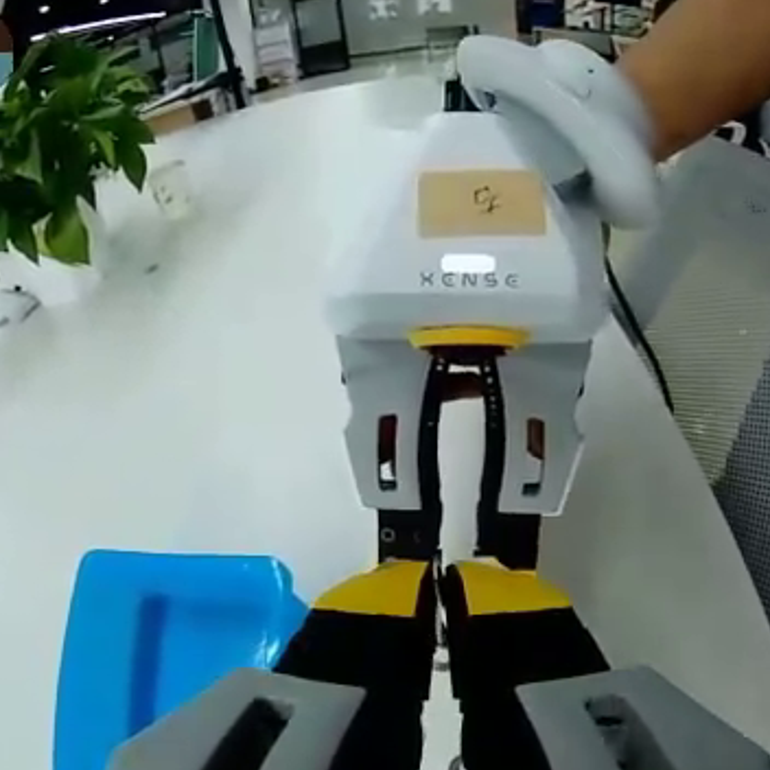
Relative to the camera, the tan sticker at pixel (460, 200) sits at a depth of 9 centimeters.
